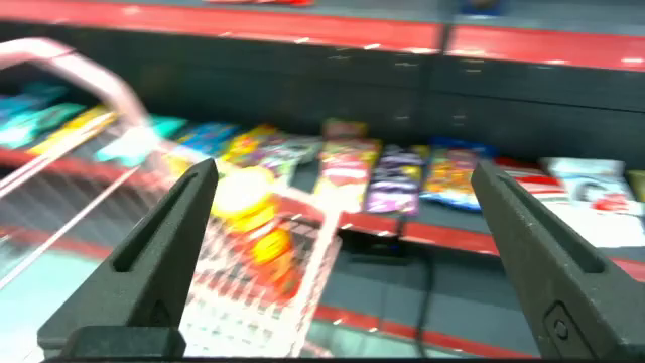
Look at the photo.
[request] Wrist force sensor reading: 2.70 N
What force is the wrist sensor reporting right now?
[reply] The wrist force sensor reads 2.70 N.
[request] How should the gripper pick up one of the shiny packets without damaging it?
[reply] Gently, with a light pinch.
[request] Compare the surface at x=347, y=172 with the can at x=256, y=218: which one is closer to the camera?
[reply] the can at x=256, y=218
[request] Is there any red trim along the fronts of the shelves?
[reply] Yes, the shelves have red front edges.
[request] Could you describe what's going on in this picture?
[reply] Two dark gripper fingers reach toward a store-like display where colorful packets lie in a row on dark shelves with red edges. On the left is a pale wire basket with a blurry yellow and orange item in it. The view is bright and a bit out of focus in places.
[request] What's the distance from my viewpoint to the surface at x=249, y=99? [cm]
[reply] ~96.0 cm
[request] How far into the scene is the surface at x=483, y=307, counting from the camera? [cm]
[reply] ~102.8 cm
